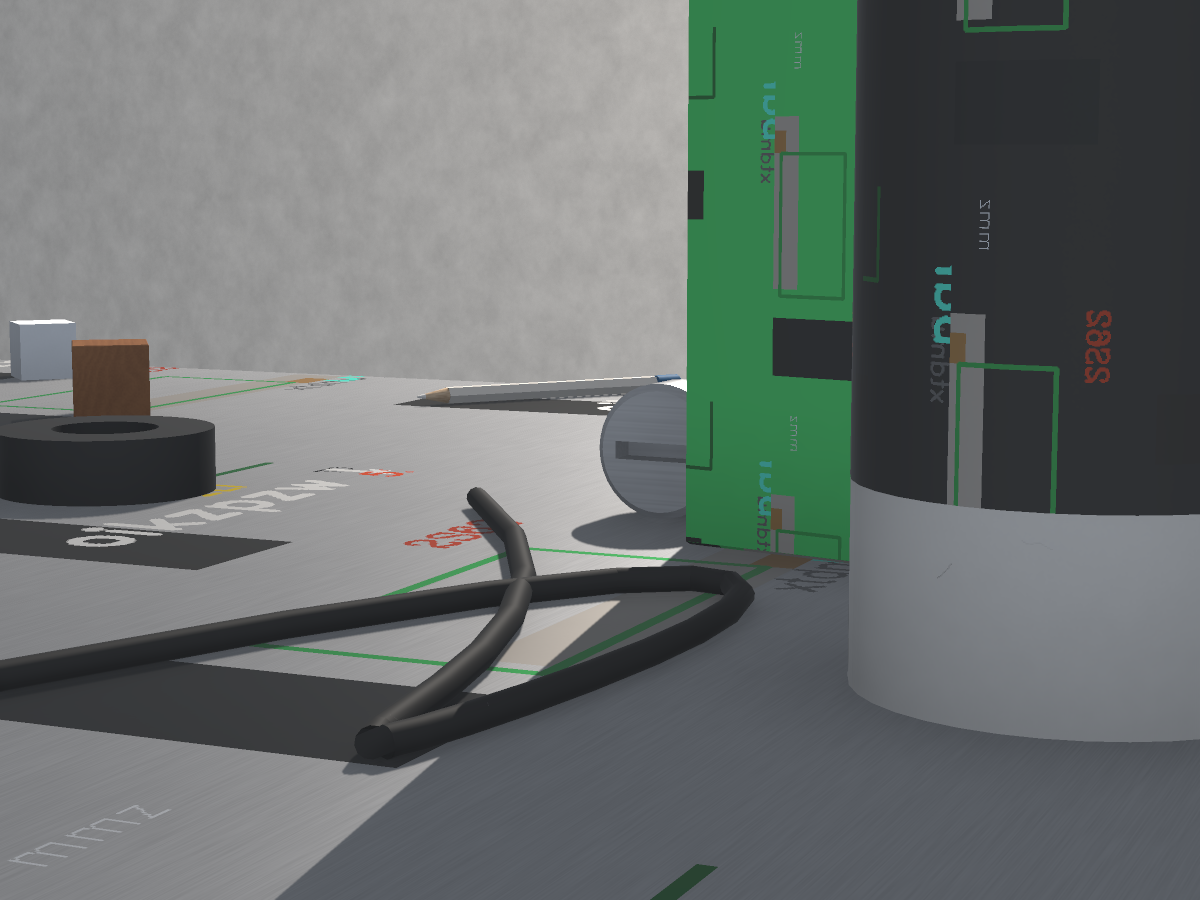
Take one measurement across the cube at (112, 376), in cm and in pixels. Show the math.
Actual size: about 2.8 cm
Edge pixels: (73, 378), (149, 376)
Size in pixels = sqrt((149 - 73)^2 + (378 - 376)^2) = 76 px
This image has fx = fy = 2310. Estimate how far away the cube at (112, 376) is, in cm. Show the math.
Depth = focal length * actual size / size in pixels = 2310 * 2.8 / 76 = 85.1 cm
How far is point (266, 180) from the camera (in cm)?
416.1
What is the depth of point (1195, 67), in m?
0.389
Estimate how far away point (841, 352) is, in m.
0.572
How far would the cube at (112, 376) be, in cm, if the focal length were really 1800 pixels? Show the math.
Depth = focal length * actual size / size in pixels = 1800 * 2.8 / 76 = 66.3 cm
